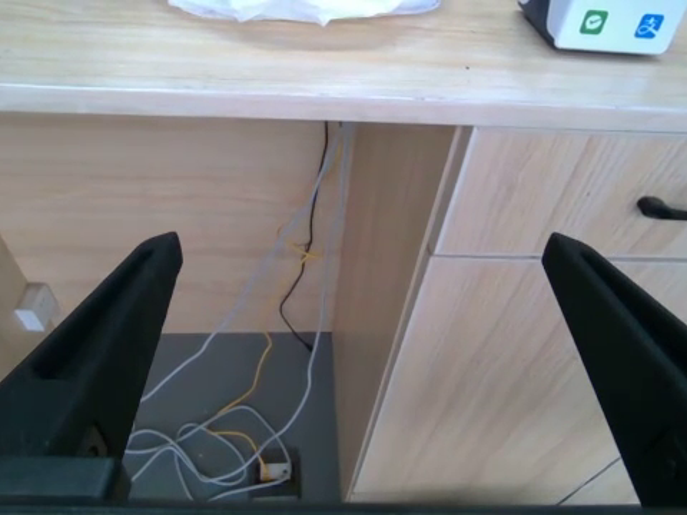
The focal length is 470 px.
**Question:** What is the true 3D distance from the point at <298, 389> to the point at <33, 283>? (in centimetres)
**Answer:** It comes to 67.4cm.

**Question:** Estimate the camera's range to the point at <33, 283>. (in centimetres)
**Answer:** 106.3cm.

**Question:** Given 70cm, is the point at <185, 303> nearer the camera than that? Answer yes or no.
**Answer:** No.

